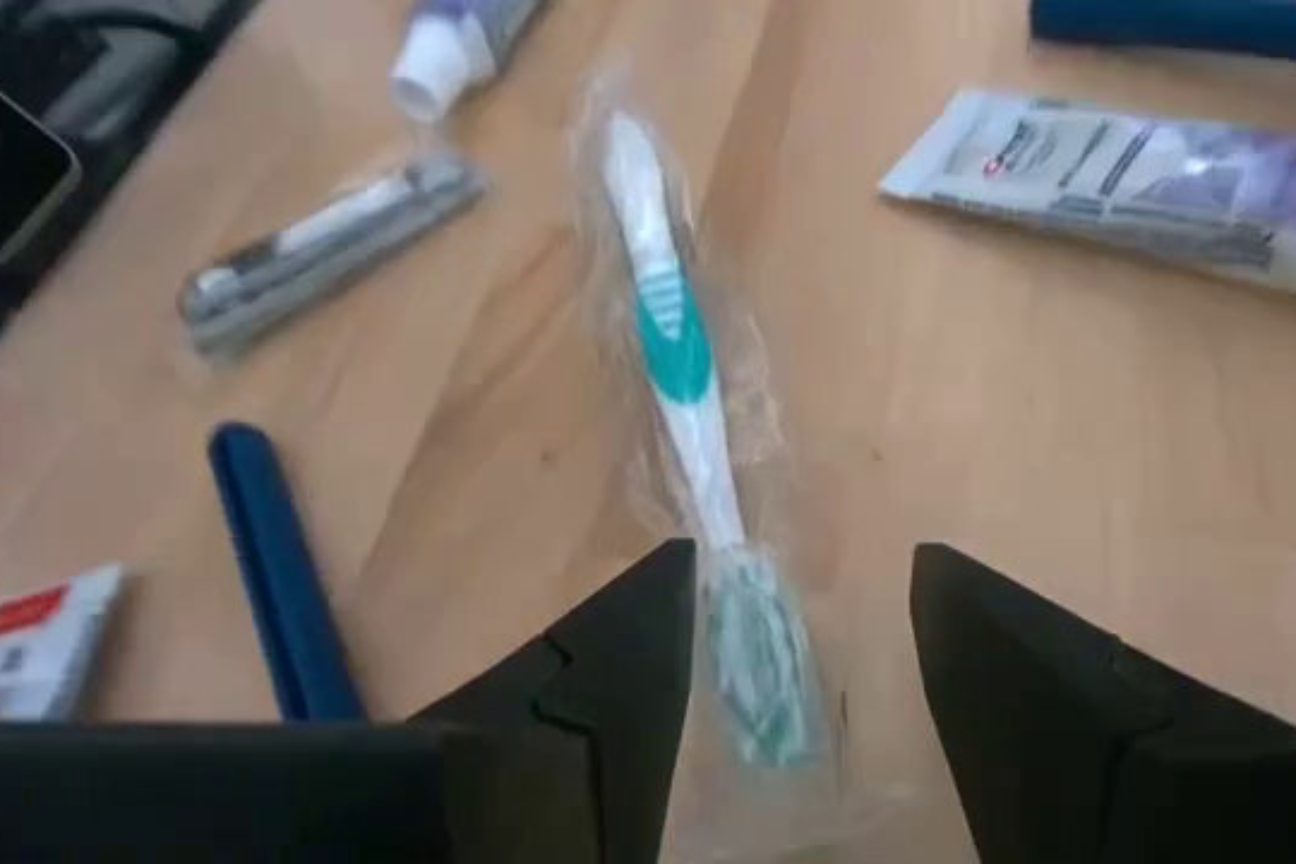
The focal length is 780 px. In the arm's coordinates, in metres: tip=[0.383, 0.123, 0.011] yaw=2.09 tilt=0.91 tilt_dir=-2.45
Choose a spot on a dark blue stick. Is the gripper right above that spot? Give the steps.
Dark blue stick: at (286, 577)
Spot straight below the gripper: (837, 612)
Offset right in the image ~ -0.100 m
Offset up in the image ~ 0.010 m
Image right, in the arm's axes = (cos(yaw), sin(yaw)) = (cos(2.09), sin(2.09)) = (-0.496, 0.868)
Image up, in the arm's axes = (-sin(yaw), cos(yaw)) = (-0.868, -0.496)
Move = offset right * image right + offset up * image up = -0.100 * (-0.496, 0.868) + 0.010 * (-0.868, -0.496) = (0.041, -0.092) m
Goal = tip + move = (0.383, 0.123) + (0.041, -0.092) = (0.424, 0.031) m
Distance to move = sqrt(0.041**2 + (-0.092)**2) = 0.101 m
Lined up (within 0.02 m)? 0.101 >= 0.02, so no
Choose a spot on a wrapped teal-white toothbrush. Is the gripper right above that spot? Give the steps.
Wrapped teal-white toothbrush: at (680, 361)
Spot straight below the gripper: (837, 612)
Offset right in the image ~ -0.026 m
Offset up in the image ~ 0.048 m
Image right, in the arm's axes = (cos(yaw), sin(yaw)) = (cos(2.09), sin(2.09)) = (-0.496, 0.868)
Image up, in the arm's axes = (-sin(yaw), cos(yaw)) = (-0.868, -0.496)
Move = offset right * image right + offset up * image up = -0.026 * (-0.496, 0.868) + 0.048 * (-0.868, -0.496) = (-0.029, -0.046) m
Goal = tip + move = (0.383, 0.123) + (-0.029, -0.046) = (0.354, 0.077) m
Distance to move = sqrt((-0.029)**2 + (-0.046)**2) = 0.054 m
Lined up (within 0.02 m)? 0.054 >= 0.02, so no
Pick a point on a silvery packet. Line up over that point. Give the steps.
Silvery packet: at (332, 241)
Spot straight below the gripper: (837, 612)
Offset right in the image ~ -0.116 m
Offset up in the image ~ 0.096 m
Image right, in the arm's axes = (cos(yaw), sin(yaw)) = (cos(2.09), sin(2.09)) = (-0.496, 0.868)
Image up, in the arm's axes = (-sin(yaw), cos(yaw)) = (-0.868, -0.496)
Move = offset right * image right + offset up * image up = -0.116 * (-0.496, 0.868) + 0.096 * (-0.868, -0.496) = (-0.026, -0.148) m
Goal = tip + move = (0.383, 0.123) + (-0.026, -0.148) = (0.357, -0.025) m
Distance to move = sqrt((-0.026)**2 + (-0.148)**2) = 0.150 m
Lined up already (within 0.02 m)? 0.150 >= 0.02, so no
